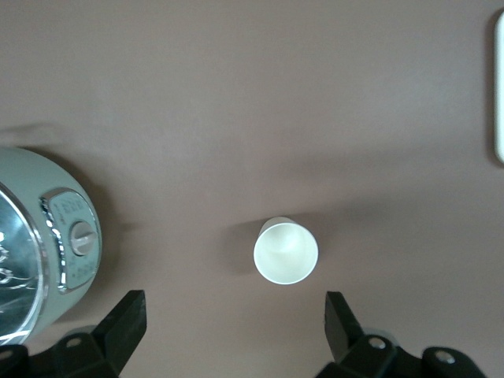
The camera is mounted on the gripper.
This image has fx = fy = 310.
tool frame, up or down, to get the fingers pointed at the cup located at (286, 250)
It's down in the gripper's frame.
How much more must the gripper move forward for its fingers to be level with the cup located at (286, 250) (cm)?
About 27.6 cm, forward only.
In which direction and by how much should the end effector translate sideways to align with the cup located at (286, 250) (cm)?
Maybe 5.6 cm right.
